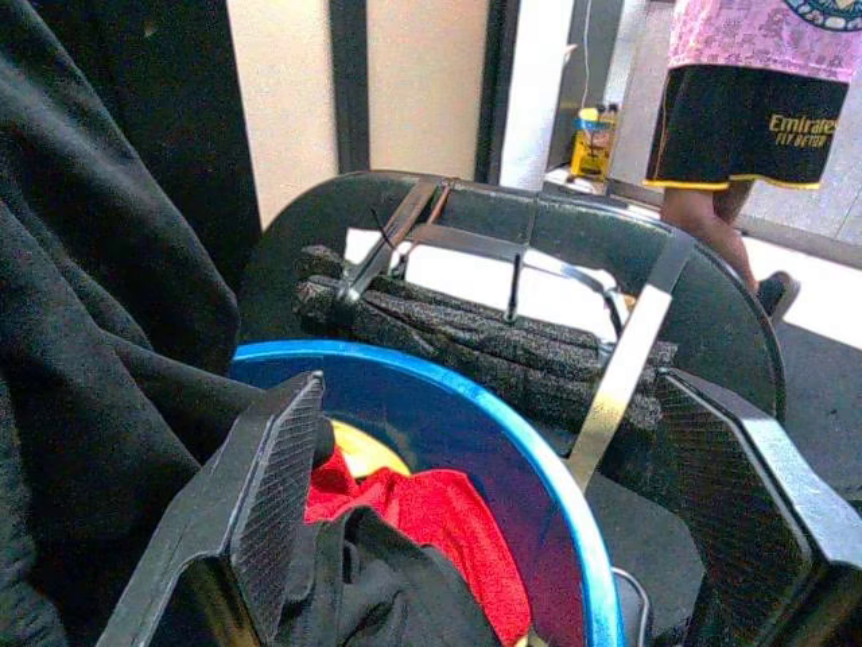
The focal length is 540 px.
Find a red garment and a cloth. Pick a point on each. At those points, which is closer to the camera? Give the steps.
Red garment: at (435, 506), depth ≈ 33.0 cm
Cloth: at (732, 121), depth ≈ 96.0 cm
Compare the depths: 33.0 < 96.0
Closer: red garment
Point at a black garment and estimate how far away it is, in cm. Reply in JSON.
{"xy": [375, 589], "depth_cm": 24.5}
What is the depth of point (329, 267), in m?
0.369
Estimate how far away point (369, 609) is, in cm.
23.9
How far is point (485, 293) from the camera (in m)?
0.345
